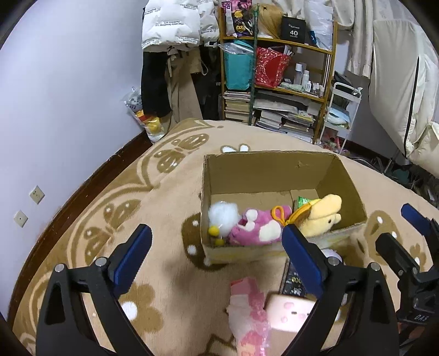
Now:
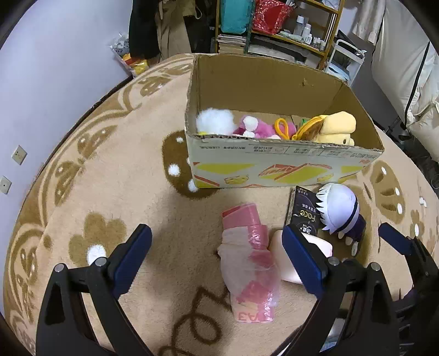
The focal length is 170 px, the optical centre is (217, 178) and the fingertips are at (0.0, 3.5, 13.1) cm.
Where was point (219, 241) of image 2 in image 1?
[228, 302]
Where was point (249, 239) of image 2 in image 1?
[249, 303]
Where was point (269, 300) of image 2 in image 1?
[263, 343]
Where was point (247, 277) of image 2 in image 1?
[247, 328]
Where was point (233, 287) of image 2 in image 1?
[237, 335]
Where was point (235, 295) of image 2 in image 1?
[238, 340]
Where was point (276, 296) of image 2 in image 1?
[268, 340]
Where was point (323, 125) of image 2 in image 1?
[310, 212]
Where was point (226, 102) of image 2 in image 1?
[233, 186]
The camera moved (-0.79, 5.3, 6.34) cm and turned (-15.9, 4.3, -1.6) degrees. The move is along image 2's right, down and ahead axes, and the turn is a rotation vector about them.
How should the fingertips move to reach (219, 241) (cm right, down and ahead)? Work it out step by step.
Match in image 1: (228, 302)
Lens distortion: too large to triangulate
Estimated depth ~ 19.1 cm
Right of the camera ~ 0.3 cm
Down from the camera ~ 7.4 cm
From the fingertips = (right, down, depth) - fingertips = (0.3, 7.4, 19.1) - (0.0, 3.5, 13.1) = (0.3, 3.9, 6.0) cm
Between the fingers? no
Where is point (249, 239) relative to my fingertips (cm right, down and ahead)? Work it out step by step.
Match in image 1: (249, 303)
Lens distortion: too large to triangulate
Estimated depth ~ 16.2 cm
Right of the camera ~ 3.2 cm
Down from the camera ~ 6.1 cm
From the fingertips = (right, down, depth) - fingertips = (3.2, 6.1, 16.2) - (0.0, 3.5, 13.1) = (3.2, 2.6, 3.1) cm
Between the fingers? no
